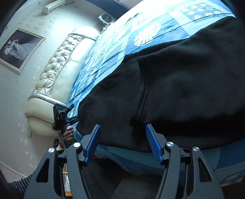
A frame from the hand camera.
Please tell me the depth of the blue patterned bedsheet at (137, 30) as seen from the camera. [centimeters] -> 32.4 centimeters
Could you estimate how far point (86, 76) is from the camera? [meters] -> 0.699 meters
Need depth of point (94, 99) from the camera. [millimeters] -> 296 millimeters
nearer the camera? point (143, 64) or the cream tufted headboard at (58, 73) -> point (143, 64)
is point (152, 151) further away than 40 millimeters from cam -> yes
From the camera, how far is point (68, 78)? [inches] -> 40.3 inches
